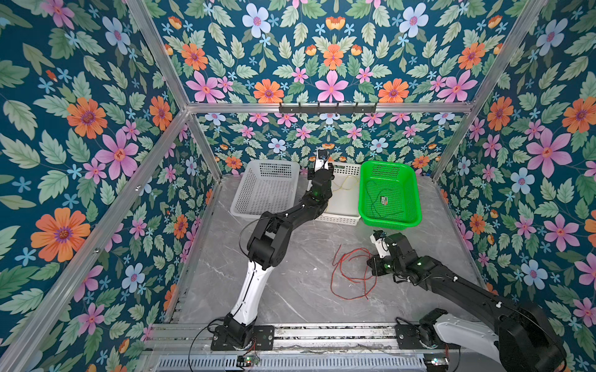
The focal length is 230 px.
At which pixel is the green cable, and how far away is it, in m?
(373, 204), 1.094 m
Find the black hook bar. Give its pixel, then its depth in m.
(337, 109), 0.932 m
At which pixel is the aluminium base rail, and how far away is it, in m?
(160, 338), 0.767 m
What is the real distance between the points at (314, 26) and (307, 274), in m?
0.872
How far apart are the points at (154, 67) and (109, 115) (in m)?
0.288
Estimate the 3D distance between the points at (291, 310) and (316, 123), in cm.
77.4
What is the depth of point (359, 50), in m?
0.793
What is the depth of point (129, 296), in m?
0.693
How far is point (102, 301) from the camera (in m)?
0.607
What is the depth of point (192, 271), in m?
0.915
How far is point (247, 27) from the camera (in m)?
0.743
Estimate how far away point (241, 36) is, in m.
0.754
